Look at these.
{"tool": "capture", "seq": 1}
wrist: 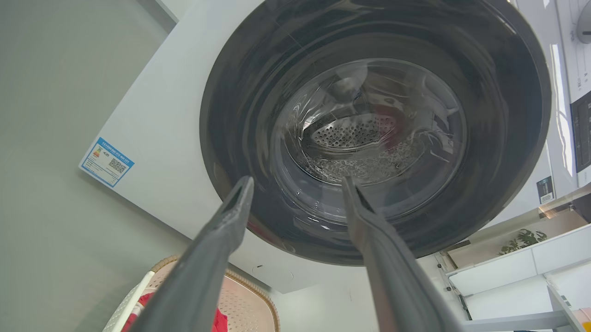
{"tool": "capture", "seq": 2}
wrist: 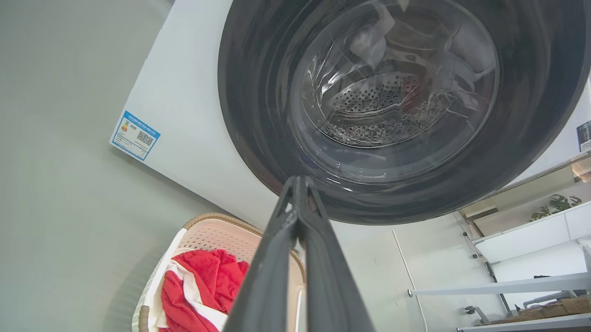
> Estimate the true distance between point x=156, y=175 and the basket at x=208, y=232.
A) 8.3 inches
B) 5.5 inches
A)
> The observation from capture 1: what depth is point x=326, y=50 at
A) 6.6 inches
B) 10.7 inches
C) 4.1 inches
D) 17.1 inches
B)
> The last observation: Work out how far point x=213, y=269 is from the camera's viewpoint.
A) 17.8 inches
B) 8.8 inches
A)
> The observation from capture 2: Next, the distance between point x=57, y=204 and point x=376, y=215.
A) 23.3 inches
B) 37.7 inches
A)
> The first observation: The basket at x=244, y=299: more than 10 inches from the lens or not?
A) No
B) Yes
B)
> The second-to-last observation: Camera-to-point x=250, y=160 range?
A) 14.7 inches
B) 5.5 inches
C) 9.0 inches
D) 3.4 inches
A)
